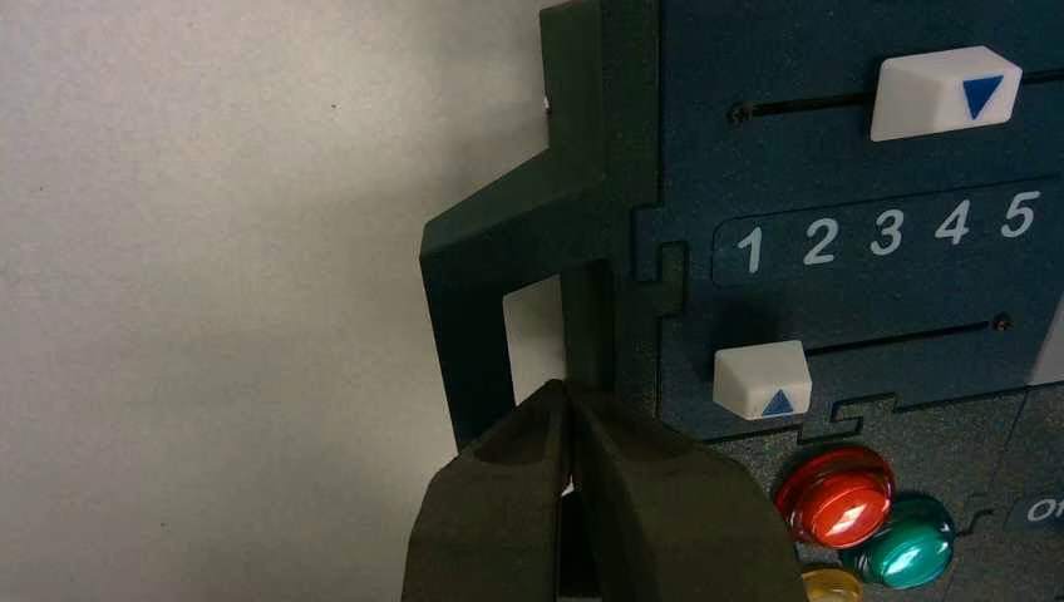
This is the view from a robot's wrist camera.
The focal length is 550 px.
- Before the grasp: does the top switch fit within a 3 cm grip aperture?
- Yep
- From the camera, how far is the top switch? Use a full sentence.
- The top switch has a depth from the camera of 8.6 cm.
